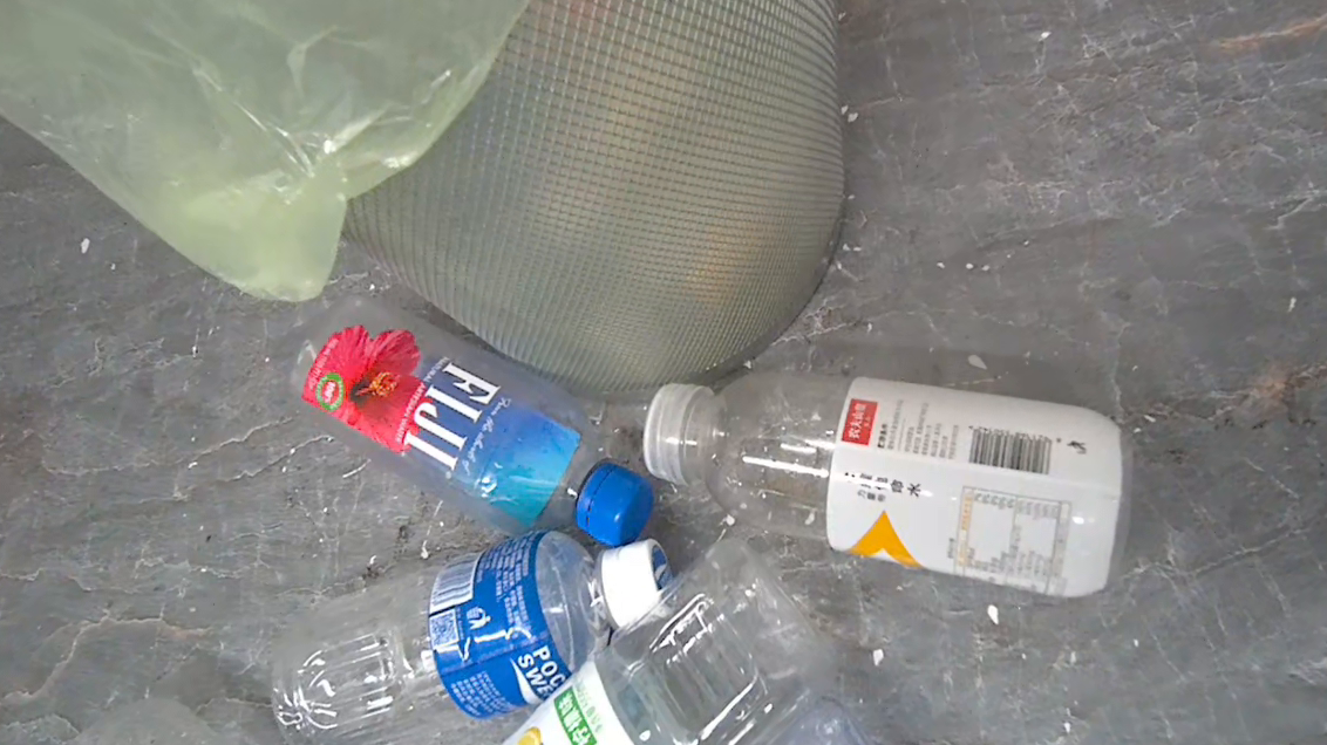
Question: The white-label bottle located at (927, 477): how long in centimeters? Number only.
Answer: 18.9

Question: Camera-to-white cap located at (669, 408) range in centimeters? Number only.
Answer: 34.0

